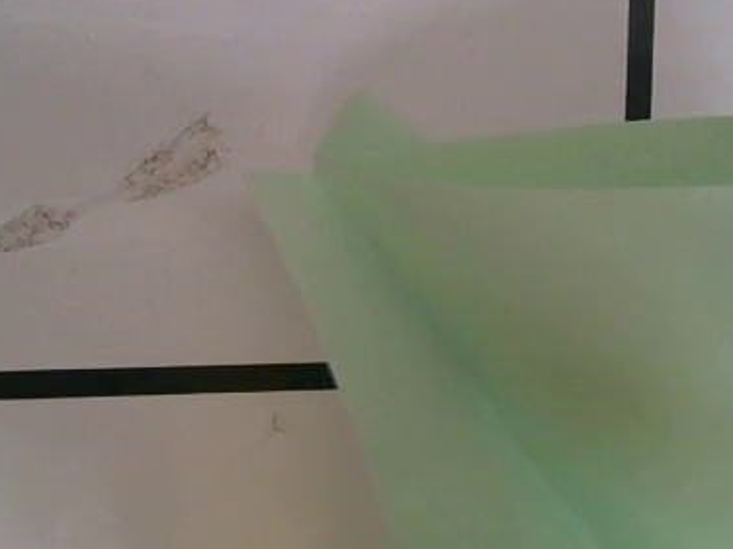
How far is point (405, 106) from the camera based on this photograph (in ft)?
0.356

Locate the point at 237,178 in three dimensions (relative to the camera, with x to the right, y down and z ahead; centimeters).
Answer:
(-1.7, -1.3, 10.7)

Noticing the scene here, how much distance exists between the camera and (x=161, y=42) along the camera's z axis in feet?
0.345

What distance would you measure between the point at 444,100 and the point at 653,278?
0.130 feet

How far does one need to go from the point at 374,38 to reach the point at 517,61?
2.0 cm

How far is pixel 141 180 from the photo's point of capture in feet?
0.349

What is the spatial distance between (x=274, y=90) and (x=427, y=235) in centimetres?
2.8

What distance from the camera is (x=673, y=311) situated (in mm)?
111

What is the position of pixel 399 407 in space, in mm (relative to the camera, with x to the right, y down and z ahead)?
(5, 19, 111)

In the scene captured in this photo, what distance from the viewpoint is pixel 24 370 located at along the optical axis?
107 millimetres

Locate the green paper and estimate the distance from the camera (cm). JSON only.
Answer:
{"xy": [681, 395], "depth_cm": 11.3}

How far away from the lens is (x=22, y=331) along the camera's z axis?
0.107 meters

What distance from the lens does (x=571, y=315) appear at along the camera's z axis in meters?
0.110

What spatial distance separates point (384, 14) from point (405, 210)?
0.087ft

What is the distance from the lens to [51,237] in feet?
0.348
